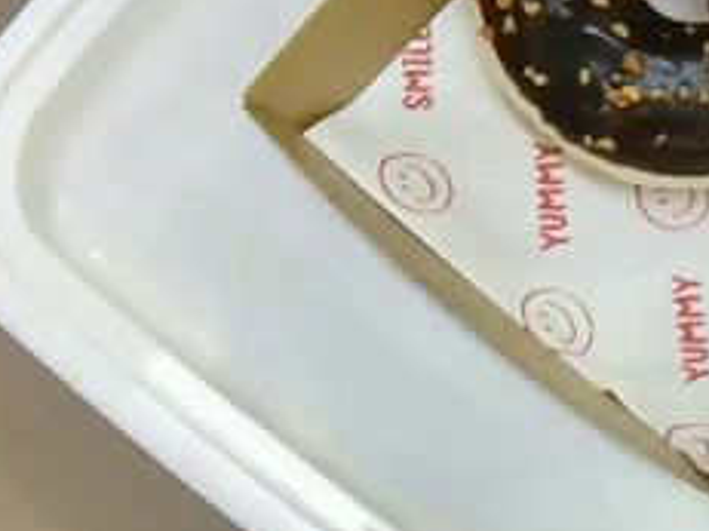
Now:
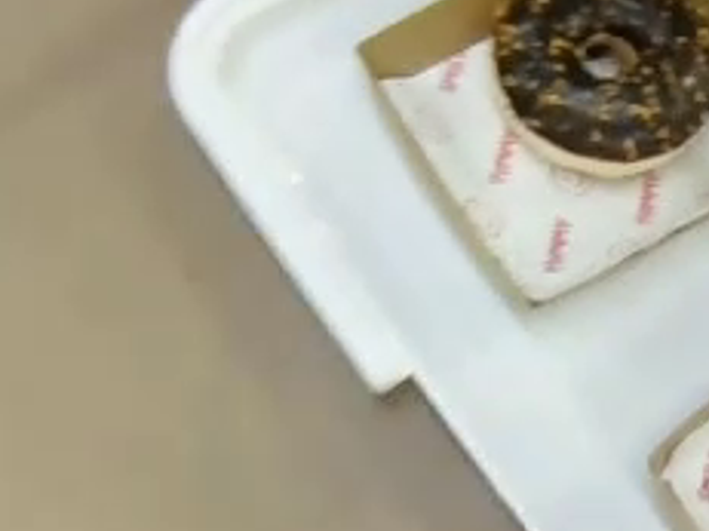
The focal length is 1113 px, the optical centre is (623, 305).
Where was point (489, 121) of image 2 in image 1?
[504, 139]
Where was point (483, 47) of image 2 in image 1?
[457, 12]
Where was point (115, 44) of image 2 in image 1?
out of view
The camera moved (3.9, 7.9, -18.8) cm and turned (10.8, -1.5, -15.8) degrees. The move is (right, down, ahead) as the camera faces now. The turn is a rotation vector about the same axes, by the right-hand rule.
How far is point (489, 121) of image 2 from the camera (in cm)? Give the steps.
Match in image 1: (504, 139)
Lens distortion: small
With the camera's turn undone = (504, 139) rotated by (-10.8, 1.5, 15.8) degrees = (555, 326)
Parallax in y = 326 - 121 = 205 px
Pixels from centre = 326 - 305 = 21 px
Depth = (focal length · move down - pixels from centre · move ahead) / parallax = (1113 · 7.9 - 21 · (-18.8)) / 205 = (8792.7 - (-394.8)) / 205 = 9187.5 / 205 = 44.8 cm
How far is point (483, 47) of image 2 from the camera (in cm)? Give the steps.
Match in image 1: (457, 12)
Lens distortion: too large to triangulate
Depth ≈ 45.4 cm
